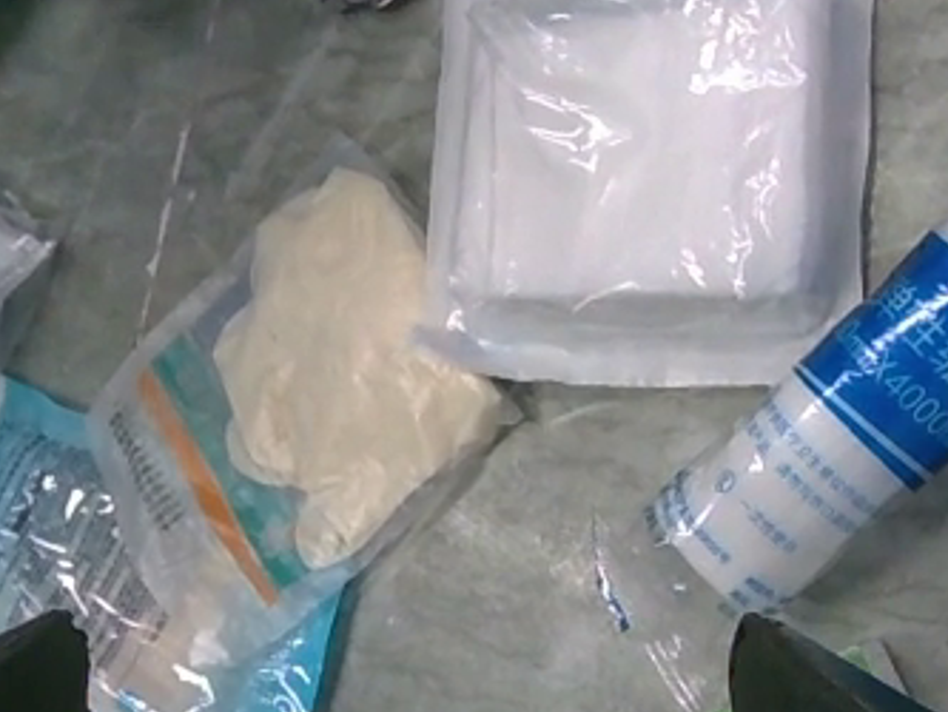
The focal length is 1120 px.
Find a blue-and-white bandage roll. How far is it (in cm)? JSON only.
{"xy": [883, 405], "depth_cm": 19.2}
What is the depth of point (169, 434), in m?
0.314
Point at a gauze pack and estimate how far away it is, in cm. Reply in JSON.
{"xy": [656, 135], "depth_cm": 22.2}
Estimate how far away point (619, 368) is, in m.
0.238
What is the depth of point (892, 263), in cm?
21.9
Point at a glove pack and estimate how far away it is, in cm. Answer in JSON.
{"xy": [328, 377], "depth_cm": 28.3}
